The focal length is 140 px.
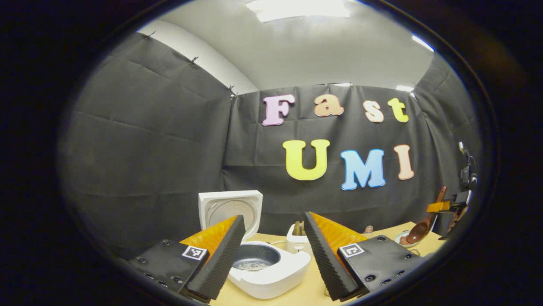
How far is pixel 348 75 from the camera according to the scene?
2.10 meters

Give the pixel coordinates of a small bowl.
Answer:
[405, 239]

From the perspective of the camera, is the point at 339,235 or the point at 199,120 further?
the point at 199,120

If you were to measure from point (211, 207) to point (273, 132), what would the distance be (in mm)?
850

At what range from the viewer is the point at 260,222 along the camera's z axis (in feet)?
3.04

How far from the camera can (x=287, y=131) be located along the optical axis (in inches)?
42.34

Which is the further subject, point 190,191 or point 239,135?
point 239,135

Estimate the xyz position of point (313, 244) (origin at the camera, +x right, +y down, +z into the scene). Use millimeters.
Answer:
(37, 91, 93)

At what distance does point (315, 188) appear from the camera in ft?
2.93

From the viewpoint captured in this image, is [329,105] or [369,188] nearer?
[369,188]

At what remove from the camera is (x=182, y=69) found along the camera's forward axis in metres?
0.70

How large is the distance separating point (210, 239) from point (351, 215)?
0.99 meters

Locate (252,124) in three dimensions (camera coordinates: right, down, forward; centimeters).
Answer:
(-16.9, -28.8, 120.6)

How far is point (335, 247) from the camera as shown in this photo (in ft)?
0.23

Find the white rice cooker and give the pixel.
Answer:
(266, 268)

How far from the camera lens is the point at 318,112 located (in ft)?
3.37

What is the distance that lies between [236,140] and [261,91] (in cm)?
63.8

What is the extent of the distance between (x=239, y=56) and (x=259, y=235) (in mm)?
3052

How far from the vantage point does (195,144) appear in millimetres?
894
